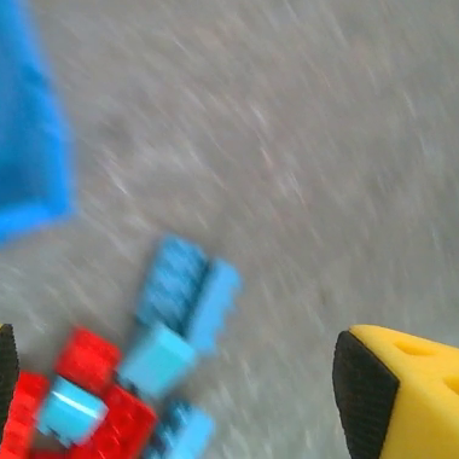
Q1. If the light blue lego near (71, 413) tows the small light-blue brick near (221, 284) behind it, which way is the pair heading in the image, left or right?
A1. left

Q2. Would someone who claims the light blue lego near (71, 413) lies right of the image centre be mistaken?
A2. yes

